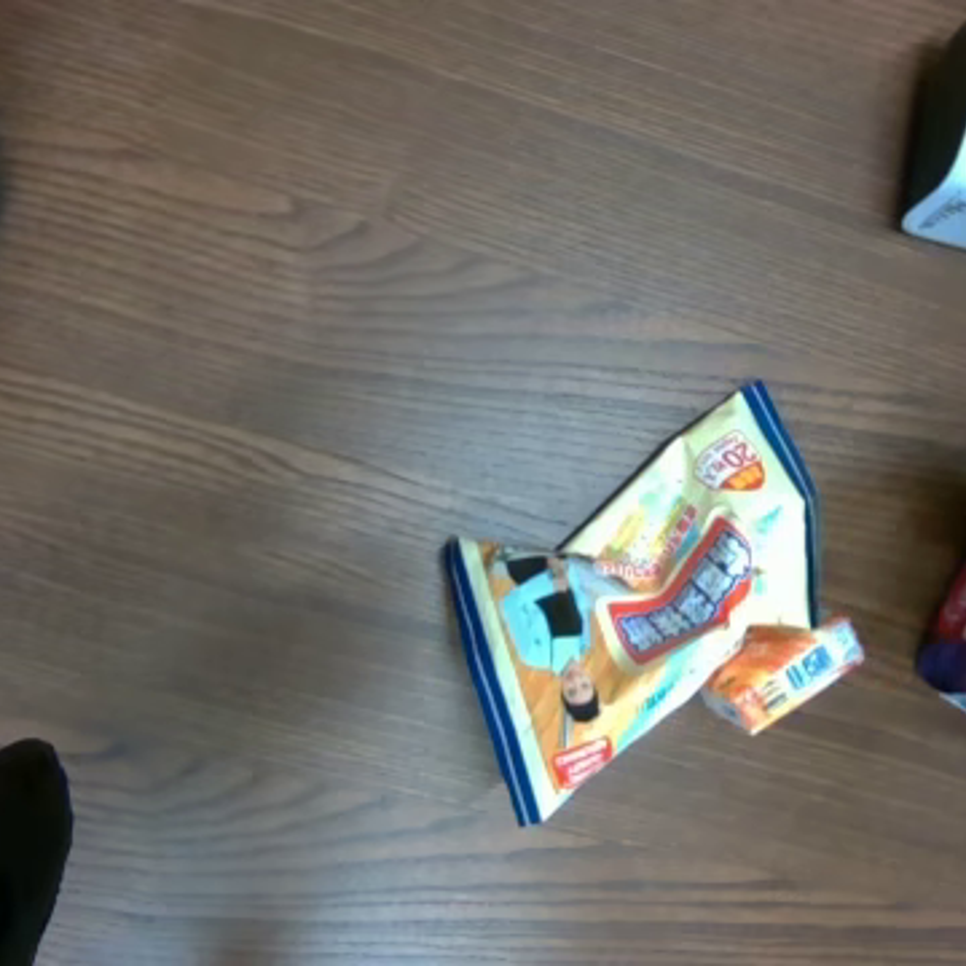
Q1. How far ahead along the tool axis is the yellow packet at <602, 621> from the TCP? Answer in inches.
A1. Approx. 10.9 in.

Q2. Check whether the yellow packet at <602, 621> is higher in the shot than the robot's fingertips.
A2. Yes.

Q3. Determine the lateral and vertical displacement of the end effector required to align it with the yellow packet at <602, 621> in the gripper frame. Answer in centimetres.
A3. 4.2 cm to the right and 17.1 cm down.

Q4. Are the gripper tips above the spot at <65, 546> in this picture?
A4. No.

